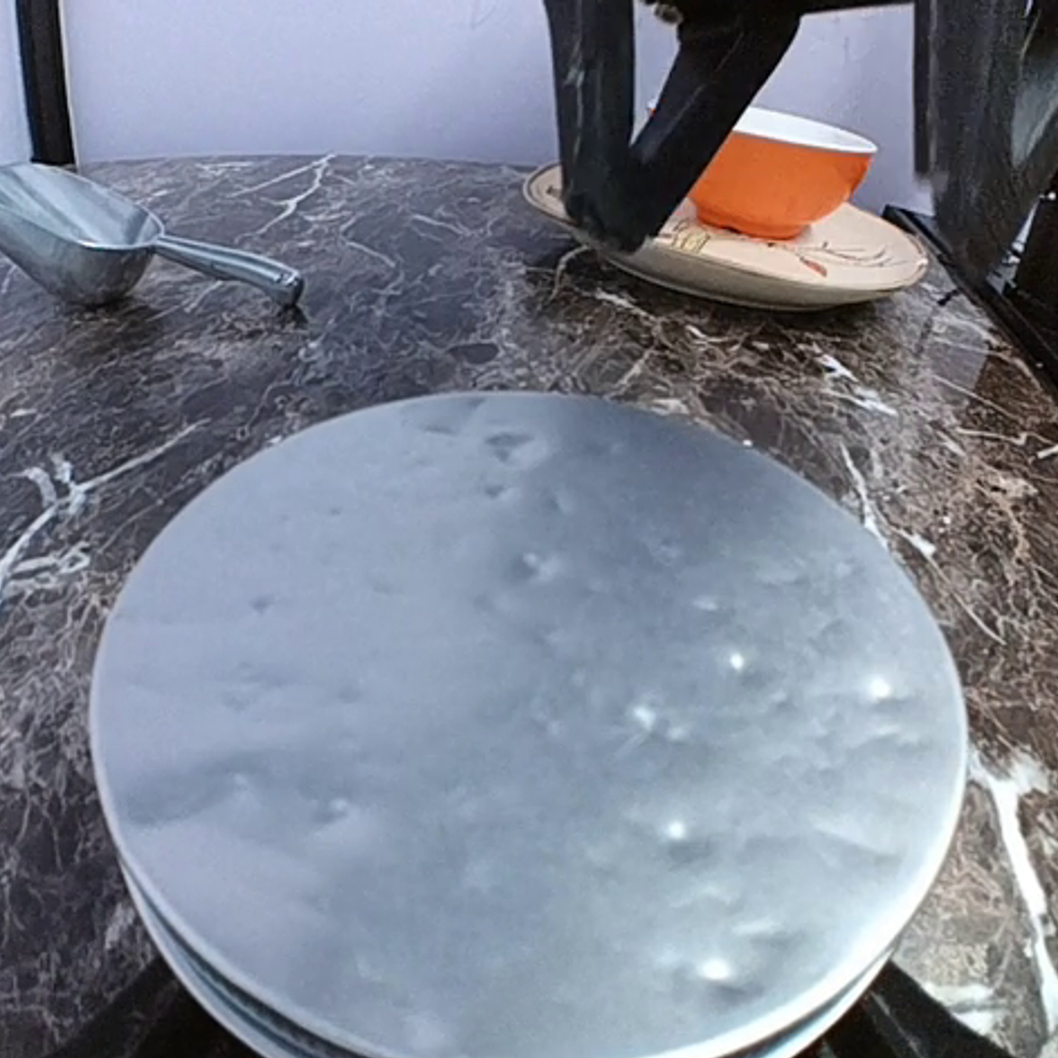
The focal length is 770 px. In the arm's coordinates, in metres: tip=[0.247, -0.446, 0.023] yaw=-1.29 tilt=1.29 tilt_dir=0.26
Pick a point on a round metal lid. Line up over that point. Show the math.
Round metal lid: at (529, 735)
Going straight down, the gripper lands at: (515, 951)
Error right in the picture: about -0.002 m
Error up in the picture: about 0.000 m
Picture right, in the arm's axes = (cos(yaw), sin(yaw)) = (cos(-1.29), sin(-1.29)) = (0.277, -0.961)
Picture up, in the arm's axes = (-sin(yaw), cos(yaw)) = (0.961, 0.277)
Move = error right * picture right + error up * picture up = -0.002 * (0.277, -0.961) + 0.000 * (0.961, 0.277) = (-0.001, 0.002) m
Goal = tip + move = (0.247, -0.446) + (-0.001, 0.002) = (0.246, -0.444) m
Distance to move = sqrt((-0.001)^2 + 0.002^2) = 0.002 m
Lined up before the move (within 0.02 m)? 0.002 < 0.02, so yes
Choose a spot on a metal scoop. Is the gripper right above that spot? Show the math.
Metal scoop: at (84, 241)
Going straight down, the gripper lands at: (515, 951)
Error right in the picture: about -0.158 m
Error up in the picture: about 0.227 m
Picture right, in the arm's axes = (cos(yaw), sin(yaw)) = (cos(-1.29), sin(-1.29)) = (0.277, -0.961)
Picture up, in the arm's axes = (-sin(yaw), cos(yaw)) = (0.961, 0.277)
Move = error right * picture right + error up * picture up = -0.158 * (0.277, -0.961) + 0.227 * (0.961, 0.277) = (0.174, 0.215) m
Goal = tip + move = (0.247, -0.446) + (0.174, 0.215) = (0.421, -0.231) m
Distance to move = sqrt(0.174^2 + 0.215^2) = 0.277 m
Lined up (within 0.02 m)? 0.277 >= 0.02, so no
